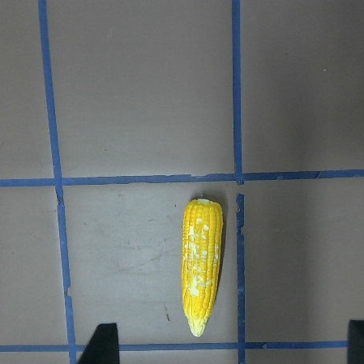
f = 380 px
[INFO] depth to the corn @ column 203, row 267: 17.7in.
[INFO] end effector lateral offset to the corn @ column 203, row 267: Left 0.4in.
